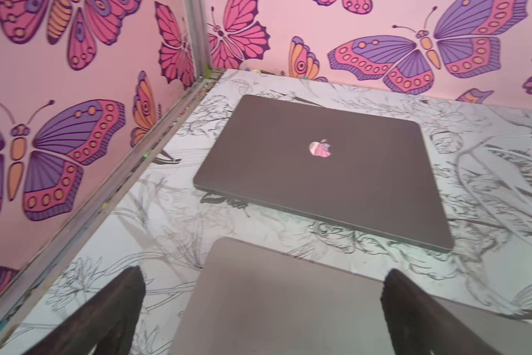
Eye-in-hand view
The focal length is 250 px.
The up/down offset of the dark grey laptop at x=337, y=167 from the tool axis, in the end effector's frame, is 92 millimeters down.
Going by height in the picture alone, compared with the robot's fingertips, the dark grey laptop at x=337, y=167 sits higher.
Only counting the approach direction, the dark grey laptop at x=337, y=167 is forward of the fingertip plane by 227 millimeters.
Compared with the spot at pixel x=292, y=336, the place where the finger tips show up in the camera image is higher.
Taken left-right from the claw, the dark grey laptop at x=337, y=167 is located 100 millimeters right.
